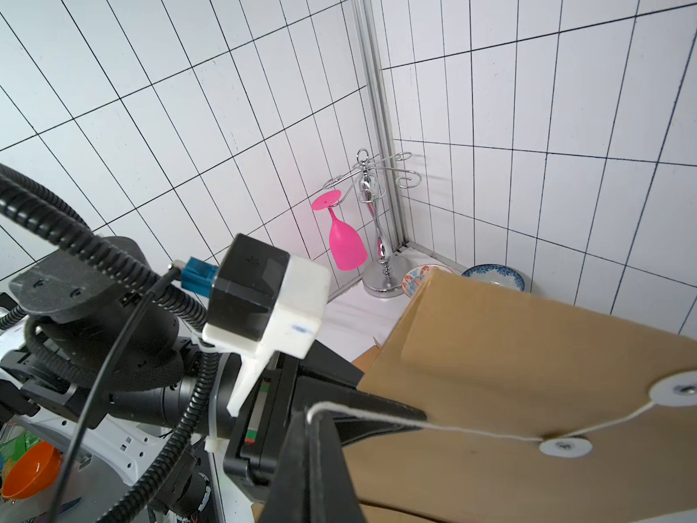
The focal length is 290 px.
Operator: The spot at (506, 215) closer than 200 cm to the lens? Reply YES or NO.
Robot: YES.
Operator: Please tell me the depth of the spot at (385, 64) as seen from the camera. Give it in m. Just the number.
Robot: 0.706
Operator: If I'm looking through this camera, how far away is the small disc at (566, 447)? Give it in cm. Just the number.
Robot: 18.2
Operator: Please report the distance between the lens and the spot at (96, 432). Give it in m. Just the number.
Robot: 0.363
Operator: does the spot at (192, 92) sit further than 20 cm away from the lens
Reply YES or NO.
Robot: YES.
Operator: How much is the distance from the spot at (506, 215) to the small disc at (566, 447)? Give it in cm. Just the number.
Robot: 53.2
